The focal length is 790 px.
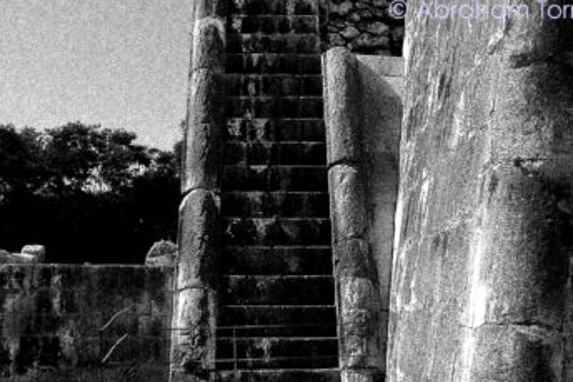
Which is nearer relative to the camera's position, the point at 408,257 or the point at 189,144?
the point at 408,257

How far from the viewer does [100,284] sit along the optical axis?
1045 centimetres

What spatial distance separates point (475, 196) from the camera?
3.68 meters

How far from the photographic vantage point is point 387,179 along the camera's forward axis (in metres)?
7.71

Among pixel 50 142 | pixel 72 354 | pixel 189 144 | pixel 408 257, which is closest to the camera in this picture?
pixel 408 257

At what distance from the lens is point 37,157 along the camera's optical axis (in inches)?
1561

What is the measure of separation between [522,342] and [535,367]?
0.33 ft

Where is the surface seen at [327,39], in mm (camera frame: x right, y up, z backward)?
(494, 1830, -9396)

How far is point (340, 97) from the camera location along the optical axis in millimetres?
7999

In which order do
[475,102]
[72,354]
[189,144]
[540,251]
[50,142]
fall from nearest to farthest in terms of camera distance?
[540,251]
[475,102]
[189,144]
[72,354]
[50,142]

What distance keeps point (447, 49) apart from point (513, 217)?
2.27 m

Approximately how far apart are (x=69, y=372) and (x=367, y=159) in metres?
5.07

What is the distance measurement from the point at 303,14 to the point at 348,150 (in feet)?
8.64

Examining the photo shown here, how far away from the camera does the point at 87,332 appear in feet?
33.8

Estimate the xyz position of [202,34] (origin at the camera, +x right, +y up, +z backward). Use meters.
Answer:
(-0.95, 1.78, -8.86)

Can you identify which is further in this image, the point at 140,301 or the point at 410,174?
the point at 140,301

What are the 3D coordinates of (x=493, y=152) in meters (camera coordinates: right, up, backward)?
(0.88, 0.16, -3.31)

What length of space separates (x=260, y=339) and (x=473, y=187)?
345cm

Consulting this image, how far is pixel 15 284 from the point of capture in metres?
10.3

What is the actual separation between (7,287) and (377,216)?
536 cm

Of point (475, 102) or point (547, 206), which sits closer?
point (547, 206)

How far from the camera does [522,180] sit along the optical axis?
3157mm

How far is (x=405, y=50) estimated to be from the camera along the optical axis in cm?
771
